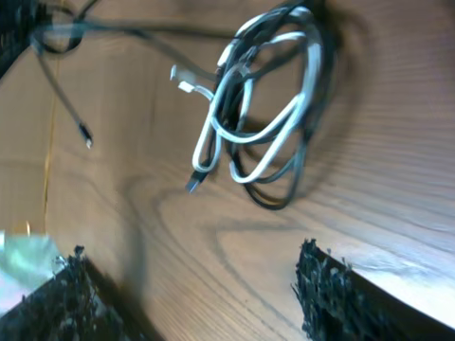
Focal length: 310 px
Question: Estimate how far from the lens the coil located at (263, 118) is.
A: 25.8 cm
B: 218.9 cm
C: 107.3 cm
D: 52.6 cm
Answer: A

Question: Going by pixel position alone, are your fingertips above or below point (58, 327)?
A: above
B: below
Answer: A

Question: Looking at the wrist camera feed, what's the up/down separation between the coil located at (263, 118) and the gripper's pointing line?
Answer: up: 0.2 cm

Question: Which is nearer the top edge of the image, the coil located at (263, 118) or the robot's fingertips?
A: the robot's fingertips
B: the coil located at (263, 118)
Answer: B

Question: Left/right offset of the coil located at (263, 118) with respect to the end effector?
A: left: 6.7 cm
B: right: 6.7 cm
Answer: B

